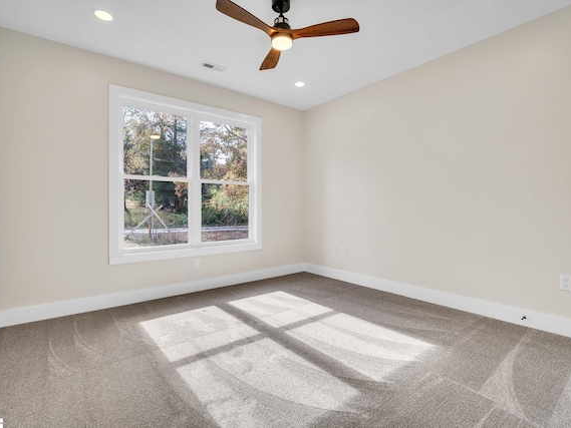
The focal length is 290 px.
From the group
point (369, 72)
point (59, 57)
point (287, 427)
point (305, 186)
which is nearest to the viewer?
point (287, 427)

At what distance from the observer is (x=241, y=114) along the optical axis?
14.3ft

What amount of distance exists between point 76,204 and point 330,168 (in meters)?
3.32

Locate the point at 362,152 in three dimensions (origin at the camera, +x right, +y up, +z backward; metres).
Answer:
(1.10, 0.87, -4.12)

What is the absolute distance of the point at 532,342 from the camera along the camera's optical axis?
2.32m

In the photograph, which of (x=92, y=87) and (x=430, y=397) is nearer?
(x=430, y=397)

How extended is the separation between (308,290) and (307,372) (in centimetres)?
196

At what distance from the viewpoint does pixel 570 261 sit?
240cm

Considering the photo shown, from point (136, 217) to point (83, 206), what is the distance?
558 millimetres

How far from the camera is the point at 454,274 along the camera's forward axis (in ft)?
10.4

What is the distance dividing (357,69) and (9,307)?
4429 millimetres

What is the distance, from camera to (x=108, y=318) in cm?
299

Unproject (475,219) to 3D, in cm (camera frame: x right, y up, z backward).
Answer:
(198, -5, -298)

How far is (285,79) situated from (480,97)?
2.27 metres

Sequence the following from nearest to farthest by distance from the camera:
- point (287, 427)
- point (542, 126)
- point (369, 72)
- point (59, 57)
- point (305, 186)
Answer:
point (287, 427), point (542, 126), point (59, 57), point (369, 72), point (305, 186)

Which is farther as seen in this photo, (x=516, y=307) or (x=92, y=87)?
(x=92, y=87)

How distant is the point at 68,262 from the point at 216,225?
1.74 meters

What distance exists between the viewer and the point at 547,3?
236 cm

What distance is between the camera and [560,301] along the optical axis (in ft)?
8.06

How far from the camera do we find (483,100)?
2.90m

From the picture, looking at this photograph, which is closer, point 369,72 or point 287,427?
point 287,427

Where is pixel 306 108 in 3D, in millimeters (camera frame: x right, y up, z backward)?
(368, 1808, -5009)

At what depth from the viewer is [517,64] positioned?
267cm
